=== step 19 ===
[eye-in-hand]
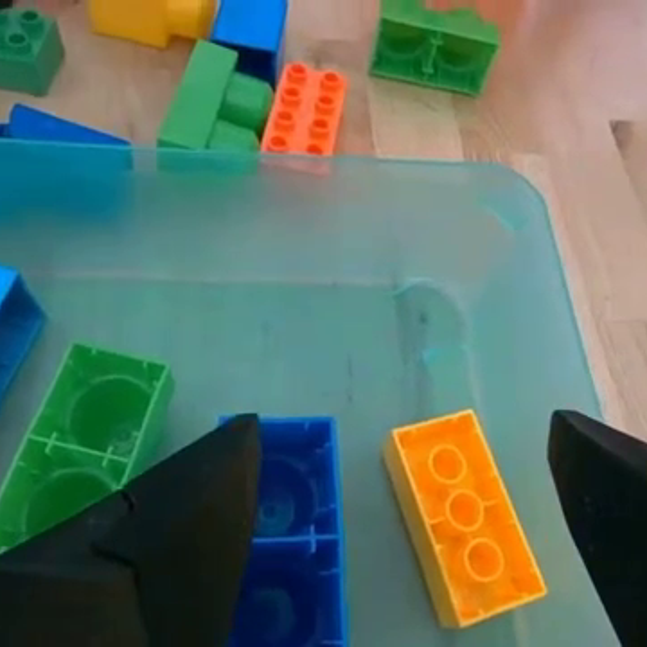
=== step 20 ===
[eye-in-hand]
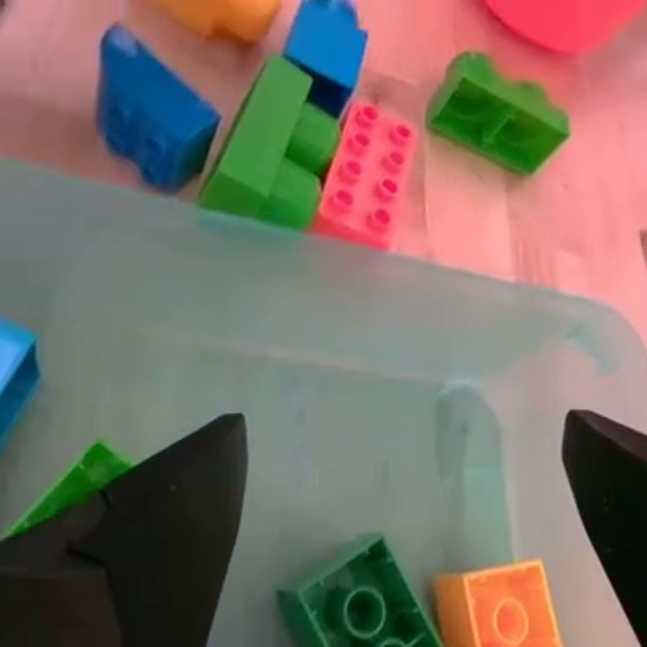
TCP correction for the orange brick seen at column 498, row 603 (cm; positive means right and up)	3.8, -9.0
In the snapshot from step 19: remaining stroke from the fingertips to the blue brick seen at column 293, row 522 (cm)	3.6
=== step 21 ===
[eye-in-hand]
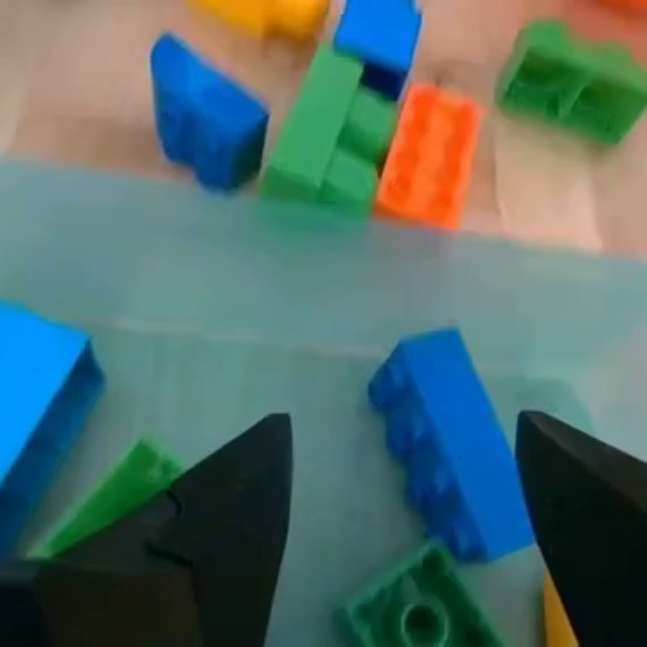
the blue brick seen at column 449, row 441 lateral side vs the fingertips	right
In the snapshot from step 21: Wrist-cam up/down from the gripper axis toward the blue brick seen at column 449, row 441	down
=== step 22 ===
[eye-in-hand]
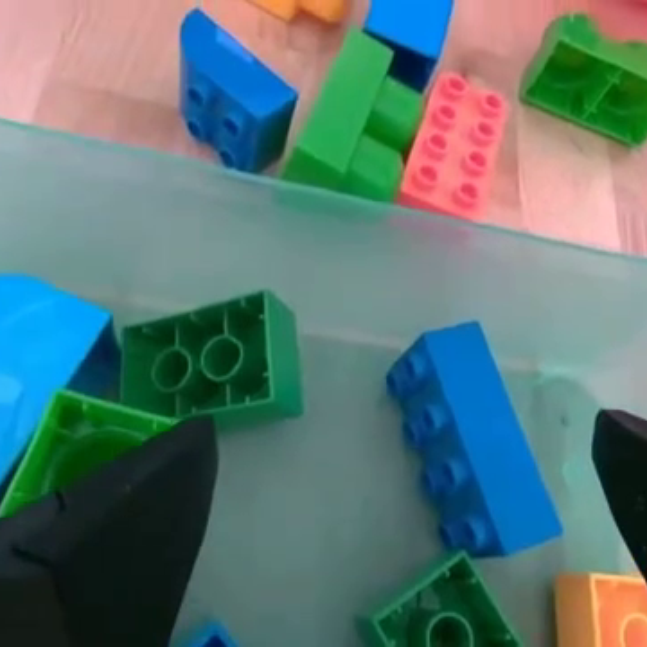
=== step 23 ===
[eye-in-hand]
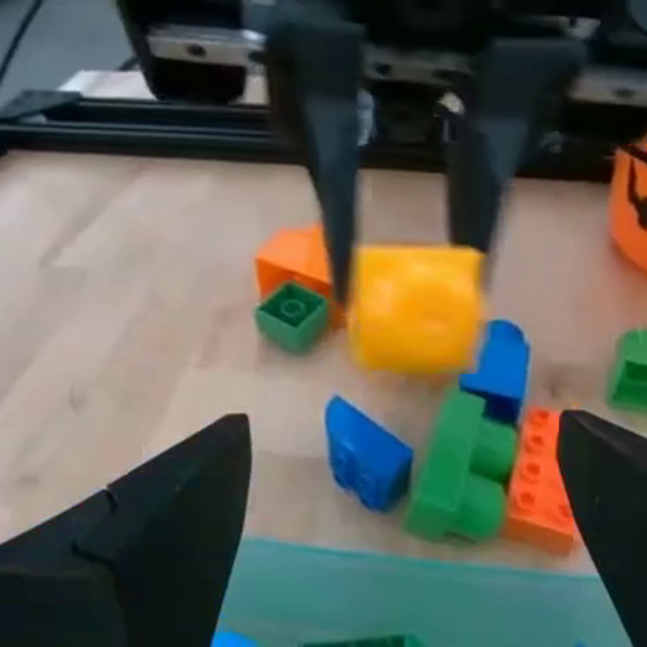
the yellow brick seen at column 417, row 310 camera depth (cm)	13.4
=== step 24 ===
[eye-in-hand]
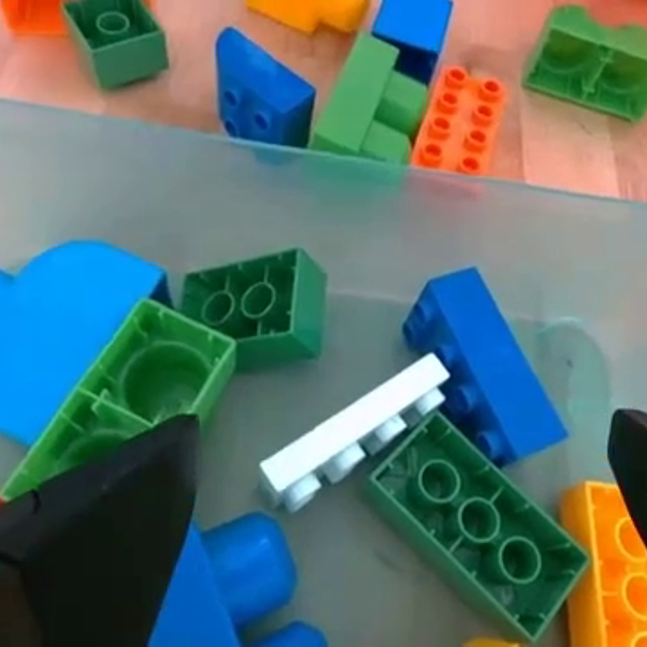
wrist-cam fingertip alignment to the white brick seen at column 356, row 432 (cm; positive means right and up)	-0.8, -3.2
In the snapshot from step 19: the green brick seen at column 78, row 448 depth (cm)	16.7
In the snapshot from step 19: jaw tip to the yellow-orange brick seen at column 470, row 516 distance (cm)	9.7
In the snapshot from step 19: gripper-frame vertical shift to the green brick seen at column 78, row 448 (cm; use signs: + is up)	-3.4
